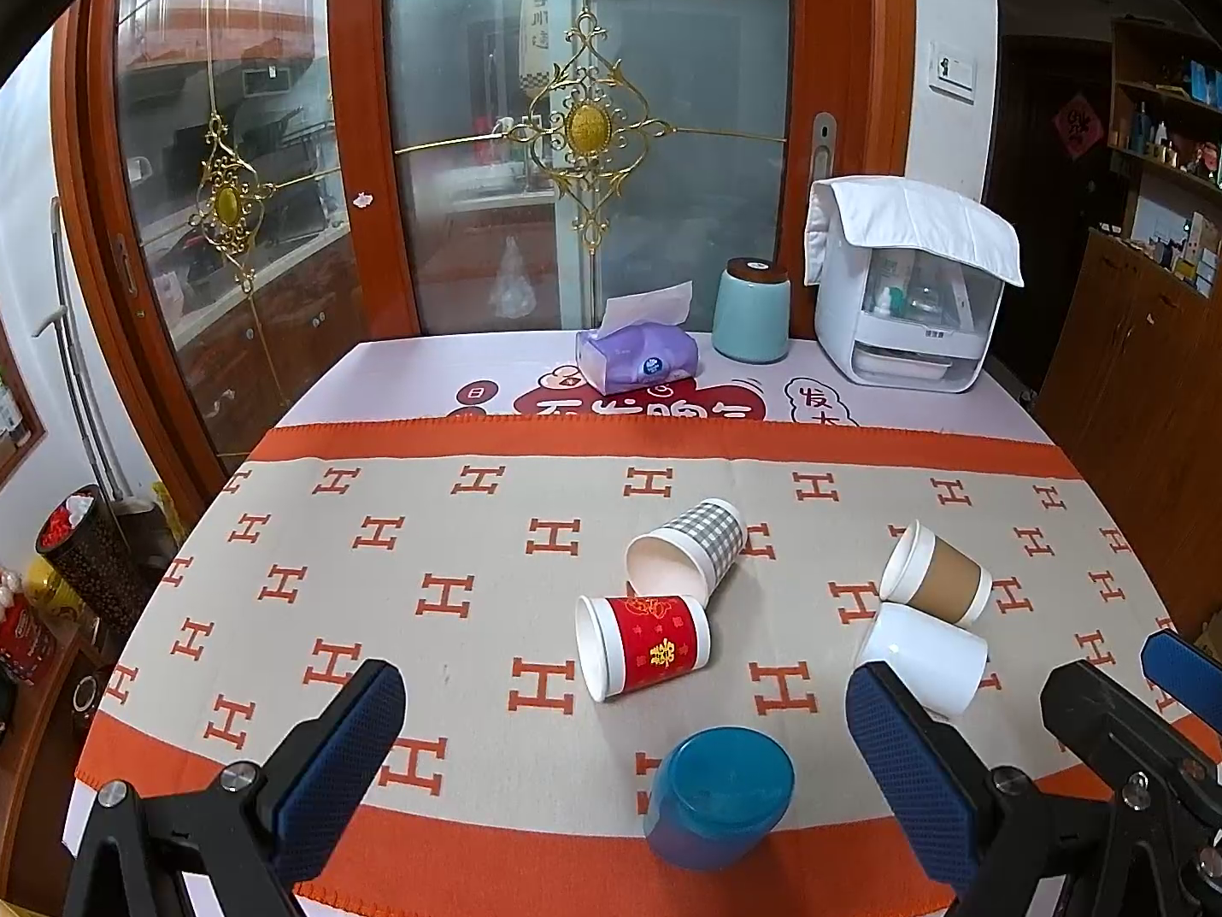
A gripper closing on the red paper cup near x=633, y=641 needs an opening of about 0.06 m.
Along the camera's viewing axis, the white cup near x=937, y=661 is 0.31 m out.
